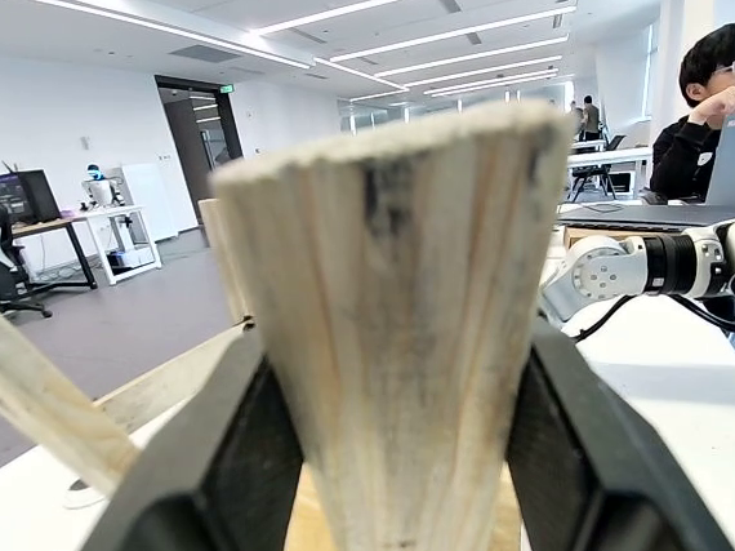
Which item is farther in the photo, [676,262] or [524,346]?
[676,262]

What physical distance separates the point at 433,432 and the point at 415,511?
2.2 centimetres

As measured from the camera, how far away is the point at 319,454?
0.240ft

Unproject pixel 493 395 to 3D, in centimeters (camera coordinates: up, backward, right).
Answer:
(-2.1, -6.5, 2.2)

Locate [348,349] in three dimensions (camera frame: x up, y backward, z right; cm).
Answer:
(-1.2, -6.2, -0.3)

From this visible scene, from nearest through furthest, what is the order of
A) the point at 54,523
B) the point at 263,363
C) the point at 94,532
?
the point at 94,532
the point at 263,363
the point at 54,523

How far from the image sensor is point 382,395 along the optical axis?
64 millimetres

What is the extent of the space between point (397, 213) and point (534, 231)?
0.80 inches

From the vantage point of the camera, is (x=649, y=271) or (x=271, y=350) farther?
(x=649, y=271)

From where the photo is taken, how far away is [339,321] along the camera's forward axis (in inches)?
2.37

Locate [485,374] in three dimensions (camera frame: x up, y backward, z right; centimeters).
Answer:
(-1.7, -6.3, 2.0)

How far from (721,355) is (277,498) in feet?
1.776

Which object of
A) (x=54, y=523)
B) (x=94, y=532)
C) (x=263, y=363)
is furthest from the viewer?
(x=54, y=523)

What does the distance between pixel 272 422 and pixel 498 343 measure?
0.039 metres

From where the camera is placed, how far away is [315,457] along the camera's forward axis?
74 mm

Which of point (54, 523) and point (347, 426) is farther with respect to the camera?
point (54, 523)

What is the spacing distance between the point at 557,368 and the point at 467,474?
0.094ft

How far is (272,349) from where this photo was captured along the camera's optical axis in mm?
66

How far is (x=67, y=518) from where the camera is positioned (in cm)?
31.7

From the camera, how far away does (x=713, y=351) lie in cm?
42.3

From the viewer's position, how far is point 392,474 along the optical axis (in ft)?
0.238

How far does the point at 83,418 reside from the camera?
20.0cm
